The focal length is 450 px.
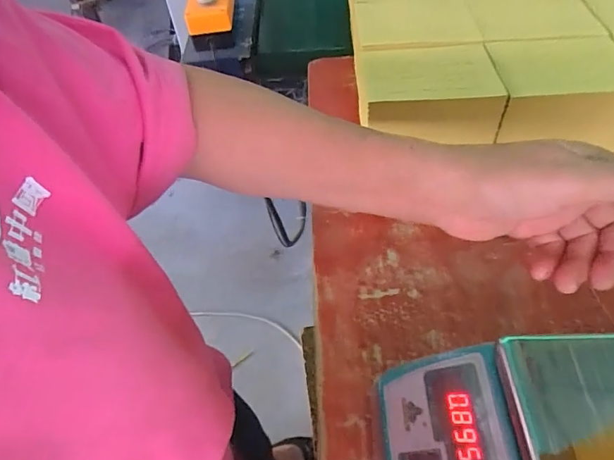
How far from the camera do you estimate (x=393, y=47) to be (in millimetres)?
590

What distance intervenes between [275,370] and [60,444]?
3.869 ft

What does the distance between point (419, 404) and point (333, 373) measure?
0.315 feet

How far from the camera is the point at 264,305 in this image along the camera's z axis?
4.691 ft

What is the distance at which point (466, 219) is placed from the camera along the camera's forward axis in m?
0.281

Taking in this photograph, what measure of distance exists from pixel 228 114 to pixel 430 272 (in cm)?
29.3

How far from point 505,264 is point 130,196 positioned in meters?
0.407

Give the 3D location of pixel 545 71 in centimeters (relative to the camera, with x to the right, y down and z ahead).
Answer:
(29.7, -19.8, 55.2)

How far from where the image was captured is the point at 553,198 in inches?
9.99

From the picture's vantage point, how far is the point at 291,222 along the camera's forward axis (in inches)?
54.18

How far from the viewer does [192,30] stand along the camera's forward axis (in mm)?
706

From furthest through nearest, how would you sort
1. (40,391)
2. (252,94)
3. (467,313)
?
(467,313), (252,94), (40,391)

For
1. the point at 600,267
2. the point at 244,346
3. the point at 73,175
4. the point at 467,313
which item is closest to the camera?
the point at 73,175

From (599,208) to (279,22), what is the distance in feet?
2.777

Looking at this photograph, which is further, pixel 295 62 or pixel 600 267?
pixel 295 62

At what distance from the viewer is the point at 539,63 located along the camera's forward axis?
1.849ft

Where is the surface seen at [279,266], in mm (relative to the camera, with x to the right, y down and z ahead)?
(-90, 118, 1475)

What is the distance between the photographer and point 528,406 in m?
0.342

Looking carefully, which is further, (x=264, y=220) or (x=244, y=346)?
(x=264, y=220)

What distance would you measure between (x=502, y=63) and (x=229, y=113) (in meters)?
0.400

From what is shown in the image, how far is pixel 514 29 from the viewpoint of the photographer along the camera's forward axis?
594mm

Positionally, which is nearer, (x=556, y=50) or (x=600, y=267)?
(x=600, y=267)

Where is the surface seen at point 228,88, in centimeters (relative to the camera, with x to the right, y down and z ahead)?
(-6.1, -11.0, 34.1)
